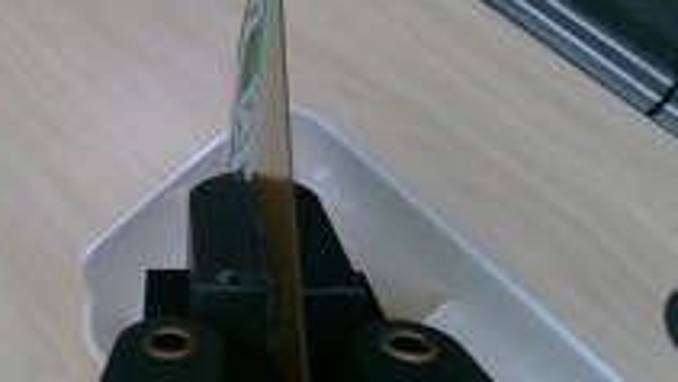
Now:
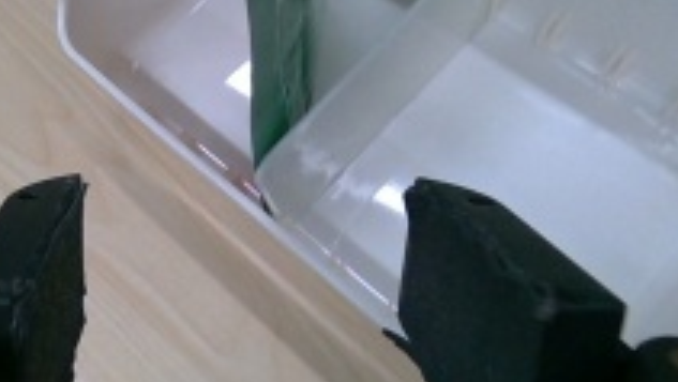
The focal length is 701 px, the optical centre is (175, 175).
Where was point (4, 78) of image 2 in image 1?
[5, 322]
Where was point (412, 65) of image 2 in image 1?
out of view
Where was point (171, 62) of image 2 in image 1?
hidden
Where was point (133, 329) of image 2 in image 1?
out of view
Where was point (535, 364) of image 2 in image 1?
on the gripper
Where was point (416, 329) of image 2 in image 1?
on the gripper
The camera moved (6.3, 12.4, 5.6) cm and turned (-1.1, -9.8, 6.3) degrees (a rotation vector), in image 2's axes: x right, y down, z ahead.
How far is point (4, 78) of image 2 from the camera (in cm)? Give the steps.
Match in image 1: (5, 322)
Lens distortion: small
With the camera's turn undone = (5, 322) rotated by (1.1, 9.8, -6.3) degrees = (144, 315)
Shift in y = 315 - 78 = 237 px
Pixels from centre = 315 - 175 = 140 px
Depth = (focal length · move down - pixels from centre · move ahead) / shift = (701 · 12.4 - 140 · 5.6) / 237 = (8692.4 - 784) / 237 = 7908.4 / 237 = 33.4 cm
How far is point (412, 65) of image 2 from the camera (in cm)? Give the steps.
Match in image 1: out of view, so can't triangulate
Depth ≈ 24.9 cm
